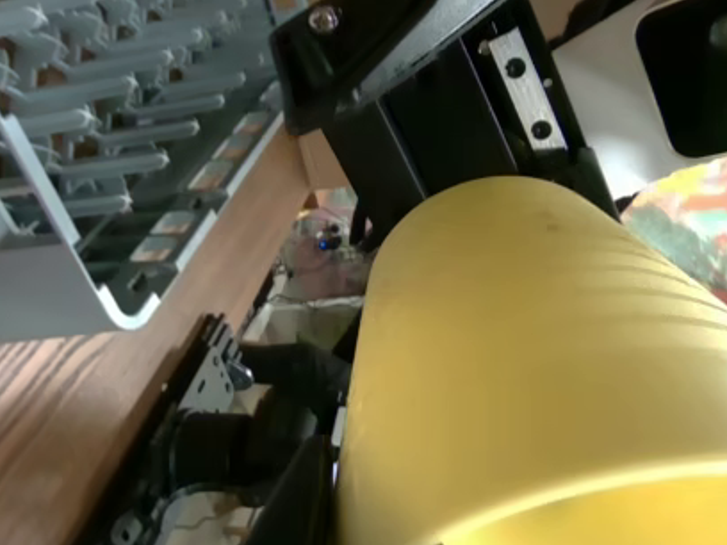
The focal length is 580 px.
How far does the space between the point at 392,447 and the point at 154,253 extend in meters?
0.349

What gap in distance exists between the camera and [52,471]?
38.4 cm

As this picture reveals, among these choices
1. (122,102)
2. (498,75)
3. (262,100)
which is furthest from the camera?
(262,100)

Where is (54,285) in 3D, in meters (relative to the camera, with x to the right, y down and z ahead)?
(-0.159, 0.007, 0.291)

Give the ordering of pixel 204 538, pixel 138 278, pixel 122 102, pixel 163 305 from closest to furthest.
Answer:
pixel 138 278
pixel 122 102
pixel 204 538
pixel 163 305

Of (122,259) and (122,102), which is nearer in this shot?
(122,259)

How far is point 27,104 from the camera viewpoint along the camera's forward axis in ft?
1.161

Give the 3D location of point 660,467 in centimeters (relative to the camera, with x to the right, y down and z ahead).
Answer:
(2.4, 1.6, 4.7)

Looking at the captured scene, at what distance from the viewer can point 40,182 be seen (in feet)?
0.843

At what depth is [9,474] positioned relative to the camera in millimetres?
351

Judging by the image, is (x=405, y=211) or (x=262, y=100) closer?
(x=405, y=211)

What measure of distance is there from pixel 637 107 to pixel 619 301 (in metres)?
0.116

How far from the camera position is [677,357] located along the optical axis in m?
0.057

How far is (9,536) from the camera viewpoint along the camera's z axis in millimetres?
350

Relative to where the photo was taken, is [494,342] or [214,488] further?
[214,488]

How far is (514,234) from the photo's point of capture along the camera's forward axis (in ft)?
0.288

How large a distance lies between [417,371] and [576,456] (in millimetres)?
22

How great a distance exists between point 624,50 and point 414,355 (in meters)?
0.126

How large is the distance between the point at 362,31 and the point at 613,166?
0.086 metres

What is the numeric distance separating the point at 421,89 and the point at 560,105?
0.041m

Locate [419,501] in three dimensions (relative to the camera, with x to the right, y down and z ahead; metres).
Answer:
(0.005, 0.021, 0.053)

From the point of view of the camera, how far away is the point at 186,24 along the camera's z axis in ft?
1.553

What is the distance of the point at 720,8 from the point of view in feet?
0.445
